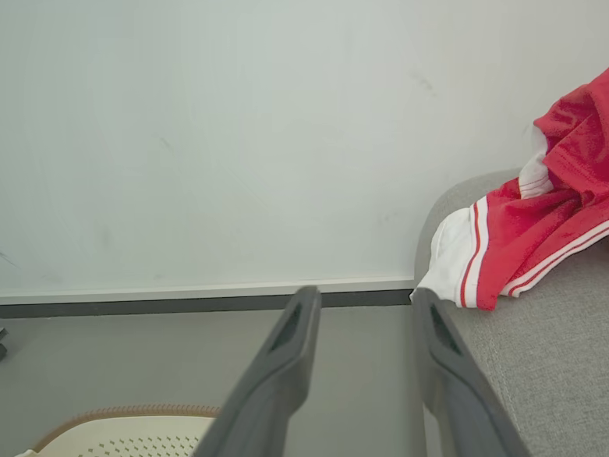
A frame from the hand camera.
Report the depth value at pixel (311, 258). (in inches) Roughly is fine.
approx. 30 inches
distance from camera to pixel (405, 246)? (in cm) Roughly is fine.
approx. 71 centimetres
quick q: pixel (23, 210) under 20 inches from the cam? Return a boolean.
false
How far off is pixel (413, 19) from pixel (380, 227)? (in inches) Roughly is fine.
approx. 13 inches
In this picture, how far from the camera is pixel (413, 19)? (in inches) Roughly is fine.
approx. 21 inches
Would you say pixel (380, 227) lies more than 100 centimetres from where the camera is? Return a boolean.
false
